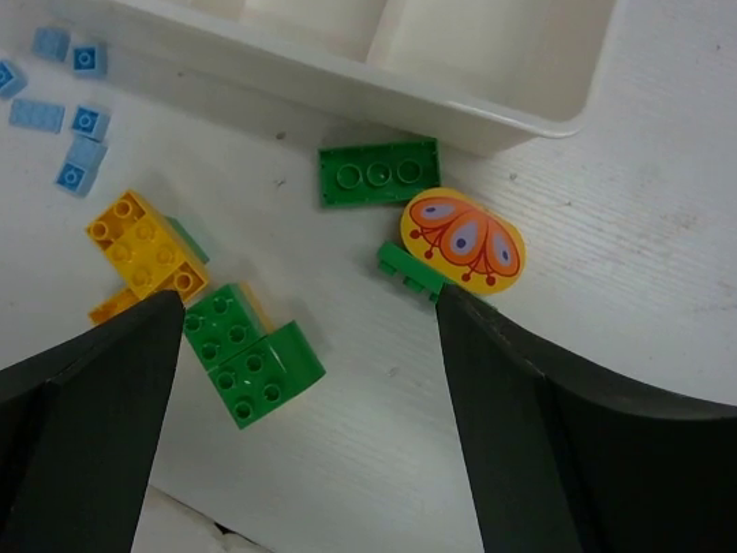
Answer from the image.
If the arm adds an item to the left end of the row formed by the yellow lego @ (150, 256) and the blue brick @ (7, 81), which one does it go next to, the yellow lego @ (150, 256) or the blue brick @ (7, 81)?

the blue brick

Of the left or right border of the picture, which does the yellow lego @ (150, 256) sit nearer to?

left

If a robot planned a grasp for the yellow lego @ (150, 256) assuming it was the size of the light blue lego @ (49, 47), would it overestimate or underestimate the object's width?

underestimate

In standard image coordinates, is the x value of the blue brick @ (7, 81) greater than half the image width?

no

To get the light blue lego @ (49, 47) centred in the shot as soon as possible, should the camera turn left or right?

left

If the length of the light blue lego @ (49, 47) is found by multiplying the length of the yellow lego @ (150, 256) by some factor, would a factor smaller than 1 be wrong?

no

